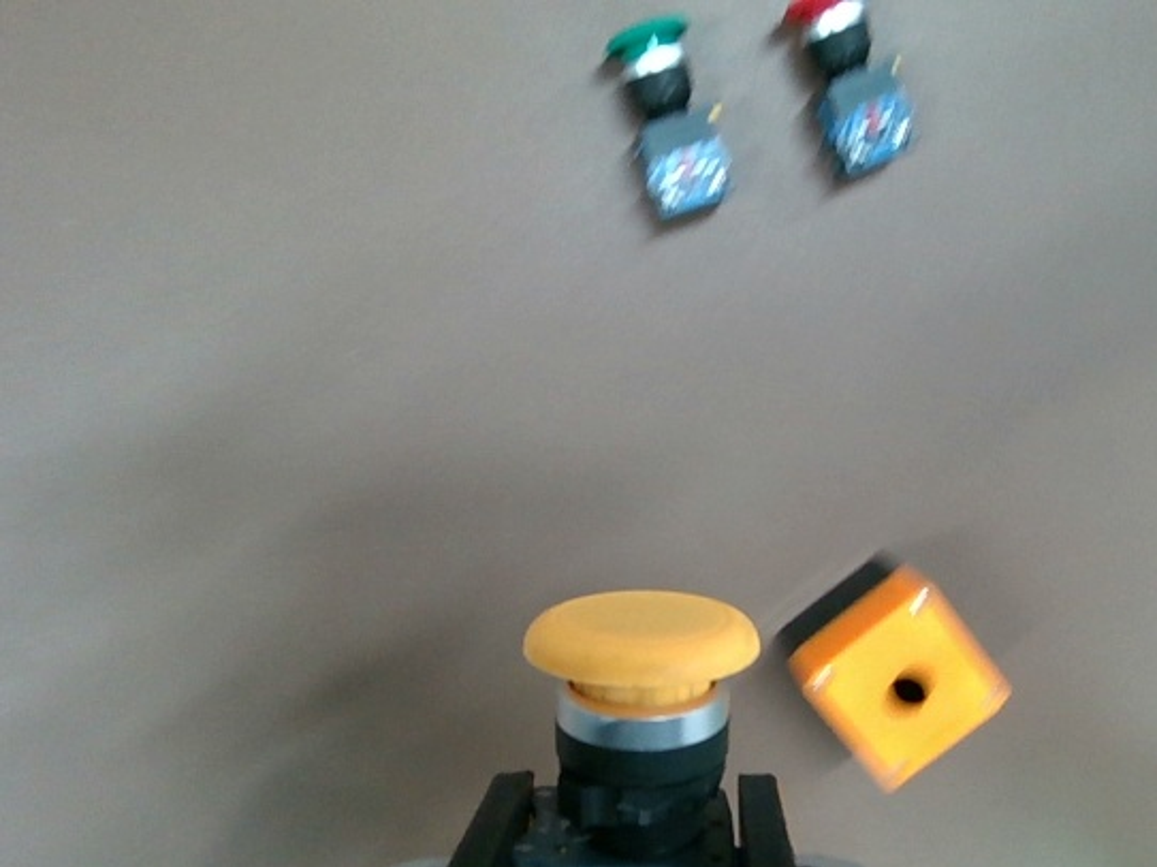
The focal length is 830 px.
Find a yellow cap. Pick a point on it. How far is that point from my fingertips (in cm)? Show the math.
Where the fingertips would meet: pixel (633, 816), depth ≈ 16.4 cm
Yellow cap: pixel (632, 650), depth ≈ 12.8 cm
Forward = object depth − fingertip depth = 12.8 − 16.4 = -3.6 cm
Right of the fingertips ≈ 0.2 cm
Down from the fingertips ≈ -3.9 cm
Total distance = √(forward² + right² + down²) = √((-3.6)² + 0.2² + (-3.9)²) = 5.3 cm
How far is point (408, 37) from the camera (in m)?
0.36
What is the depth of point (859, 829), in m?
0.49
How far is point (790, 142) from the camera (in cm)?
38.9
